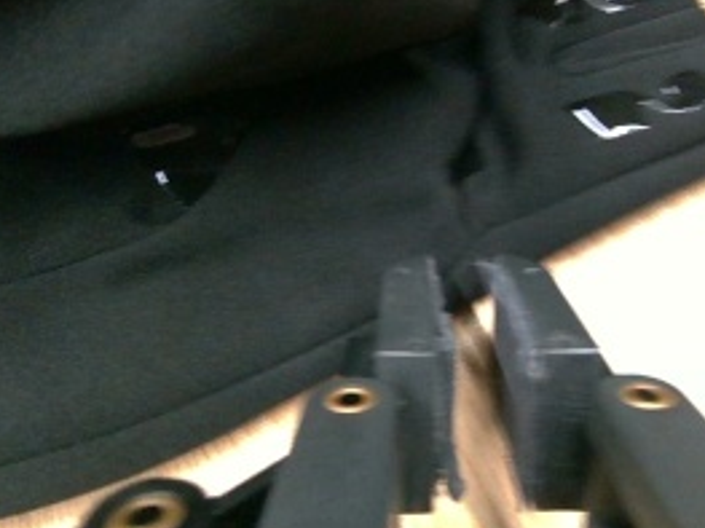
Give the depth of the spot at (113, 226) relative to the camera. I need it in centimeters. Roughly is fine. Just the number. 13
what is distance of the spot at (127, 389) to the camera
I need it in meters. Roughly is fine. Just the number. 0.10
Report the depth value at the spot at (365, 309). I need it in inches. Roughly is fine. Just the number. 4
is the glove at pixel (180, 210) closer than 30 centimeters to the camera yes
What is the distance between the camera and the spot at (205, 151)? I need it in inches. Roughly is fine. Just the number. 6
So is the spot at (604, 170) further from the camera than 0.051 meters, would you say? yes
